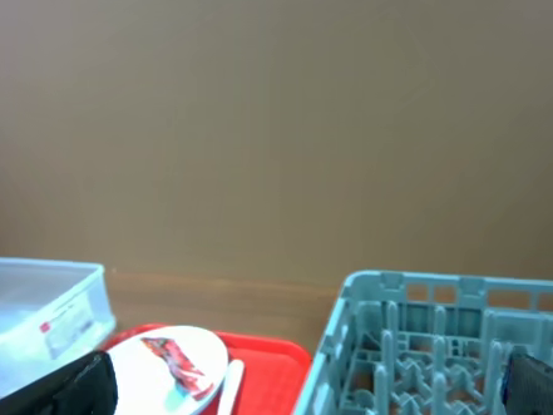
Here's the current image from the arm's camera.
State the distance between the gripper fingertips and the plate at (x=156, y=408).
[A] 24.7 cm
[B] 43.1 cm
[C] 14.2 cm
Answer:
B
